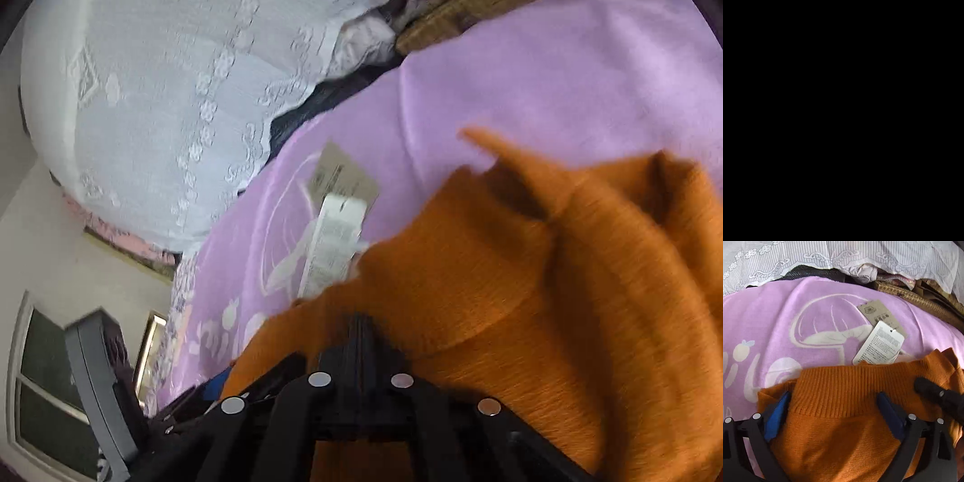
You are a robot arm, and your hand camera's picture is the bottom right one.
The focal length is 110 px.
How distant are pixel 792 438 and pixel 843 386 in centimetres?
6.8

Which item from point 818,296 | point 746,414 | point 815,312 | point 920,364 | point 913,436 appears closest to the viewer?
point 913,436

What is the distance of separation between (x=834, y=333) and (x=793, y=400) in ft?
0.328

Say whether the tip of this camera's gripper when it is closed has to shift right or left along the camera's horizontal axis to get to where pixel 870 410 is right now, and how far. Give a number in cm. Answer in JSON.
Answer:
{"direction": "right", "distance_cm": 3.6}

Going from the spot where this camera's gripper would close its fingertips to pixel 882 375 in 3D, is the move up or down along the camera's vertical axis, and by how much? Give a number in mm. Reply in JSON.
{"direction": "up", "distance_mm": 22}

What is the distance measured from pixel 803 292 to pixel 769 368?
0.552 feet

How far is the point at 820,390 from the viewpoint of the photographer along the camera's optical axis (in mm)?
101

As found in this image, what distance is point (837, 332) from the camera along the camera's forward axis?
15.3 centimetres

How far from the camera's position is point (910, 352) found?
14.7 cm

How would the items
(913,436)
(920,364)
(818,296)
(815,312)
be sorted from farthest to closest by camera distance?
(818,296)
(815,312)
(920,364)
(913,436)

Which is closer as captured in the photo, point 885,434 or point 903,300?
point 885,434

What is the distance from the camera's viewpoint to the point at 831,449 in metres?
0.076

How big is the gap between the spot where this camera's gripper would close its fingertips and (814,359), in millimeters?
45

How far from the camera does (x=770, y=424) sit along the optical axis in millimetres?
61

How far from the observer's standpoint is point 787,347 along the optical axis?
0.136 m

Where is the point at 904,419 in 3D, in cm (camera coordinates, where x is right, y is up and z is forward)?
(4.6, -4.3, 6.8)

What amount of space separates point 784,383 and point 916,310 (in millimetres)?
267

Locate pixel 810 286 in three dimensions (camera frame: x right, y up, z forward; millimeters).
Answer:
(-71, 169, 209)

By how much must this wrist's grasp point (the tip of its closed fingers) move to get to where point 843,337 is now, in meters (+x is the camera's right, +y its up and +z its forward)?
(0.012, 0.069, 0.021)

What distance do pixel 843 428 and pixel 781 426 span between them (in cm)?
5.5

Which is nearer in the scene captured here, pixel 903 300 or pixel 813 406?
pixel 813 406

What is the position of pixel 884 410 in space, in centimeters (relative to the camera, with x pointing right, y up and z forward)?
(3.7, -4.4, 9.0)

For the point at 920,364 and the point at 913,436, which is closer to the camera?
the point at 913,436

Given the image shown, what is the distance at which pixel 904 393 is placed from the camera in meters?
0.103

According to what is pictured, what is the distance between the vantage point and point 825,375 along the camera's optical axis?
0.364 ft

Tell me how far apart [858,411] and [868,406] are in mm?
11

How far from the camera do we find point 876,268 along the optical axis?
0.264 m
